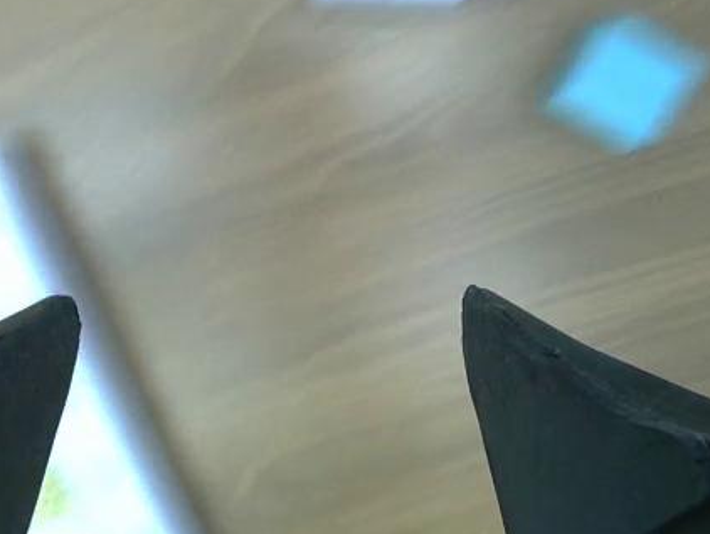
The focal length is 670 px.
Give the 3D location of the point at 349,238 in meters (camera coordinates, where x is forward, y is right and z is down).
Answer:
(0.307, -0.003, -0.013)

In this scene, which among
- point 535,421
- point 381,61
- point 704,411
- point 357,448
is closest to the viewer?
point 704,411

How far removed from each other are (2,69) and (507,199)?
234mm

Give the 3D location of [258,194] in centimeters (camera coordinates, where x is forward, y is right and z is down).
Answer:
(29.9, -4.4, -3.3)

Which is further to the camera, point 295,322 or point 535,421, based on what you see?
point 295,322

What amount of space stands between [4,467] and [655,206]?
286 mm

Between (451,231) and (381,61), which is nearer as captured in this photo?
(381,61)

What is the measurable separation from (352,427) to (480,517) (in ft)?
0.269

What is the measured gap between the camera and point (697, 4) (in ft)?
0.942

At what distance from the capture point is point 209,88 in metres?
0.285

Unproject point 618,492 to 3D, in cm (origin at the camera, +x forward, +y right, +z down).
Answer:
(8.3, 3.1, 2.6)

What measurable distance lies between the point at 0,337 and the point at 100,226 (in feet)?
0.657

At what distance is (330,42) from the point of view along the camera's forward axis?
0.283 m

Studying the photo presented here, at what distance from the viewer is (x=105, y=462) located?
298mm

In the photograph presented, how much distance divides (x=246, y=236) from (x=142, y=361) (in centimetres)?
8.1

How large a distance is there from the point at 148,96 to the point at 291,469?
0.633ft

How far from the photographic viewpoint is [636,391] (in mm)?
92

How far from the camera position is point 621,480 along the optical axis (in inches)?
3.21

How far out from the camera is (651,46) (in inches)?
10.47

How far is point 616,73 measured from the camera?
0.878ft

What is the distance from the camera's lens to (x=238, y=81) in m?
0.285

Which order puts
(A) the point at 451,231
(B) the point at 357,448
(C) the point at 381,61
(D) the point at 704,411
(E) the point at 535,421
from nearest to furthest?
(D) the point at 704,411 < (E) the point at 535,421 < (C) the point at 381,61 < (A) the point at 451,231 < (B) the point at 357,448

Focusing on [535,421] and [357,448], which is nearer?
[535,421]
